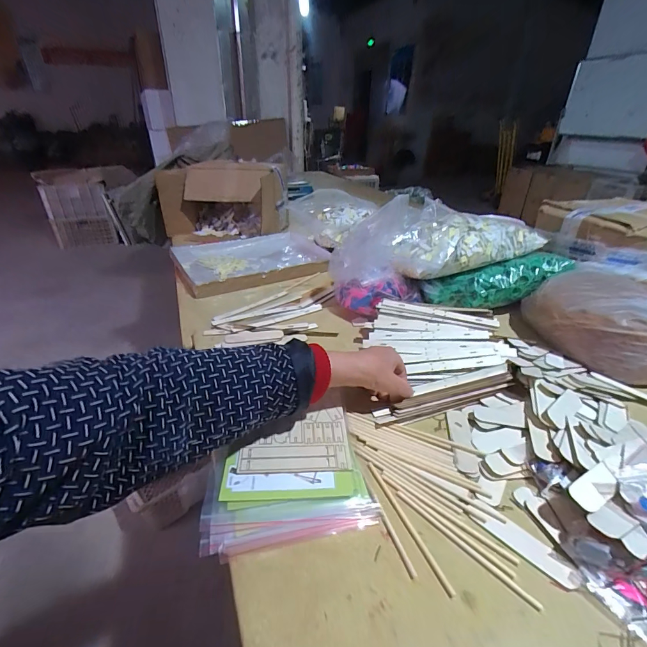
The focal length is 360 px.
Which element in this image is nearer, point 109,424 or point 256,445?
point 109,424

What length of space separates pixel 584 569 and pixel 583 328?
1.256 feet

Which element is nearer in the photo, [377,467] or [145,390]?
[145,390]

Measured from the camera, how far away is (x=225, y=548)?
33.8 centimetres

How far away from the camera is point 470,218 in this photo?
0.728 m

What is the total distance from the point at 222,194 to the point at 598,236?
40.88 inches

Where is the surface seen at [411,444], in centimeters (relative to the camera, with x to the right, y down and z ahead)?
(11.1, 15.3, 45.2)

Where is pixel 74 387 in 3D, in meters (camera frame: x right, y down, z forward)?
(-0.186, 0.048, 0.268)

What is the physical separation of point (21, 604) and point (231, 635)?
50.8cm

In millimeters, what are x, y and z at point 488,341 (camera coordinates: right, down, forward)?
(275, 30, 595)

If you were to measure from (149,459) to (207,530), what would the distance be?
96 mm

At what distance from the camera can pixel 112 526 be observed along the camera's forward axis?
102.7cm

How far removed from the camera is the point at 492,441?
45.4 centimetres

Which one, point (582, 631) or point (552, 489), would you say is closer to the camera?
point (582, 631)

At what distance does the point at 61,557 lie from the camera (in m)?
0.947

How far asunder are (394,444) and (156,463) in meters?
0.274

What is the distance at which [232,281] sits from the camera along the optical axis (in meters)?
0.866

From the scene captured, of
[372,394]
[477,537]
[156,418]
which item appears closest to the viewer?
[156,418]

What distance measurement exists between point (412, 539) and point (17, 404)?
35.3 cm

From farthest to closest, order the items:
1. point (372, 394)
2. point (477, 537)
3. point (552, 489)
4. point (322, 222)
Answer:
point (322, 222) → point (372, 394) → point (552, 489) → point (477, 537)

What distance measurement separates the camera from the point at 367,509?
0.373 metres

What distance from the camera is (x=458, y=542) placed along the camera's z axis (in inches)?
13.98

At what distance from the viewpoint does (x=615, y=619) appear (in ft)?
0.982
